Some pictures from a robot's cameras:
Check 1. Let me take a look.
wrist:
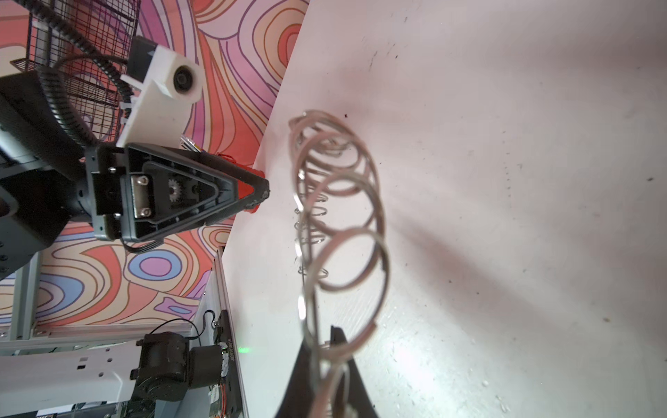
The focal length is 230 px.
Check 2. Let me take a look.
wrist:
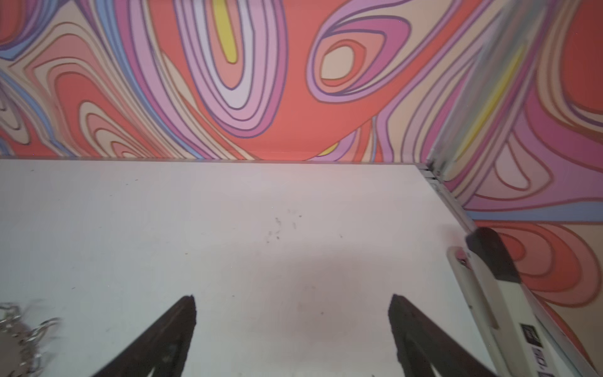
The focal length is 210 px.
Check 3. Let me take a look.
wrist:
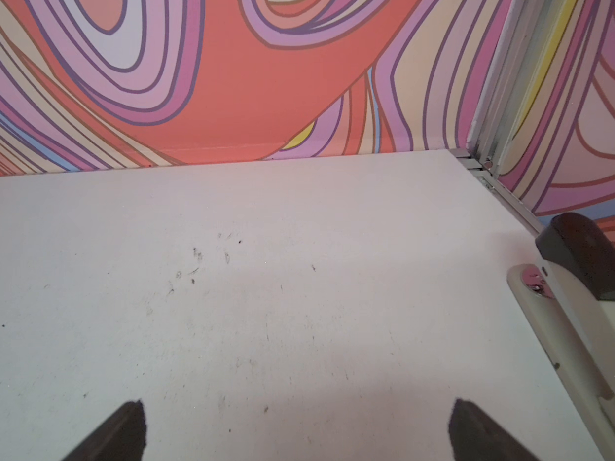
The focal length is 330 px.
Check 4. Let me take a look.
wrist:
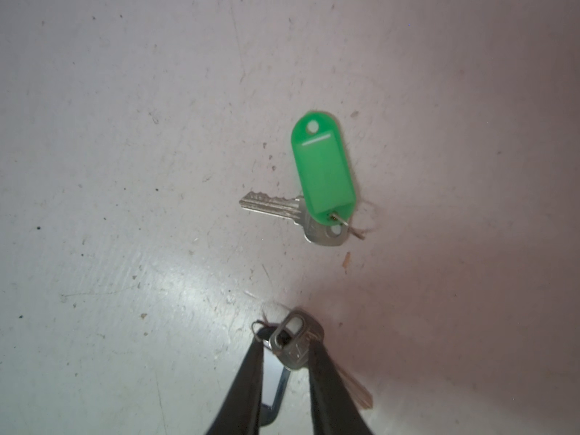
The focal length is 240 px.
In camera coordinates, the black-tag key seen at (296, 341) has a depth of 11.6 cm.
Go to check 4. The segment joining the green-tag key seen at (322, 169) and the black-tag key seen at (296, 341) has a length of 7.6 cm.
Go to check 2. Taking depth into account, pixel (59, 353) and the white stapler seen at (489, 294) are 45.8 cm apart.
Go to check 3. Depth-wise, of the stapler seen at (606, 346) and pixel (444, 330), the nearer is the stapler seen at (606, 346).
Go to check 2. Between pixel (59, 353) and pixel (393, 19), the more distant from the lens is pixel (393, 19).
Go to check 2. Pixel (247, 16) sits 35.3 cm from the camera.
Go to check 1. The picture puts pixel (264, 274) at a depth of 41.4 cm.
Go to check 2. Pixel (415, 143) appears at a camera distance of 48.4 cm.
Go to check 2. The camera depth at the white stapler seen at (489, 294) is 23.2 cm.
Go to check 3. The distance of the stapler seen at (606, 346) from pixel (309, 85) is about 35.9 cm.
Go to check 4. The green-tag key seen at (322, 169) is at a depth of 11.4 cm.
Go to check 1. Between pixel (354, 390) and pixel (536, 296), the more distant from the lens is pixel (536, 296).
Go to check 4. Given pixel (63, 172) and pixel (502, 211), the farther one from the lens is pixel (63, 172).
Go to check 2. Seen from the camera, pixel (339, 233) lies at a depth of 33.6 cm.
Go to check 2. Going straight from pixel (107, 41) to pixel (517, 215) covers 73.7 cm.
